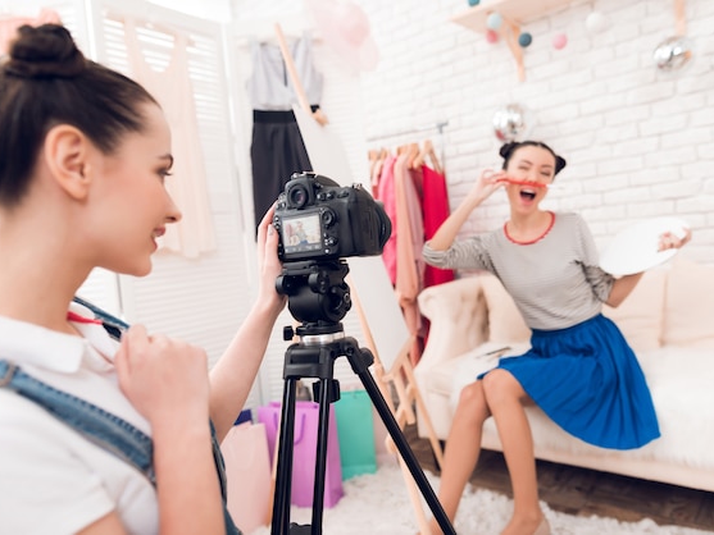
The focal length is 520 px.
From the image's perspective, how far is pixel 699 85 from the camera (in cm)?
233

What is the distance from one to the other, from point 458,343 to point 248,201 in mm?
1167

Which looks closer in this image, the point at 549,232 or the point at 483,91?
the point at 549,232

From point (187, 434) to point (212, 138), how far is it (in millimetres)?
2023

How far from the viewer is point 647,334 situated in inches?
85.0

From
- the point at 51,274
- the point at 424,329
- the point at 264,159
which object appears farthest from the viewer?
the point at 424,329

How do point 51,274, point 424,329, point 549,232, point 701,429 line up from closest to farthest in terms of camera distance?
point 51,274, point 701,429, point 549,232, point 424,329

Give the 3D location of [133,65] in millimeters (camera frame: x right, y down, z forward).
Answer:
(-884, -801, 2080)

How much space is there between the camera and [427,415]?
203 cm

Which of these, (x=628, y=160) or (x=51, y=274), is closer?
(x=51, y=274)

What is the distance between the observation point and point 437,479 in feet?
6.90

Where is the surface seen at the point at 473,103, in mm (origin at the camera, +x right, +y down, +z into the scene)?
(665, -938, 2971)

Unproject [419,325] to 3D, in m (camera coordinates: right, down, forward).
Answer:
(0.33, 0.31, 2.75)

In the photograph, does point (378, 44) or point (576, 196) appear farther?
point (378, 44)

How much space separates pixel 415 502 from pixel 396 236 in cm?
146

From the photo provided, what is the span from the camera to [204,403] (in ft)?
1.85

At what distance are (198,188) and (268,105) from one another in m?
0.54

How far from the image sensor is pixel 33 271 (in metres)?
0.52

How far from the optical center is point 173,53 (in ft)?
7.26

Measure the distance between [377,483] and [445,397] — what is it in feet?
1.44

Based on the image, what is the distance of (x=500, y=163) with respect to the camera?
2.91m

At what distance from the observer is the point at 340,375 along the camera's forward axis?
2466mm

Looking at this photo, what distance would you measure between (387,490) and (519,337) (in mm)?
955
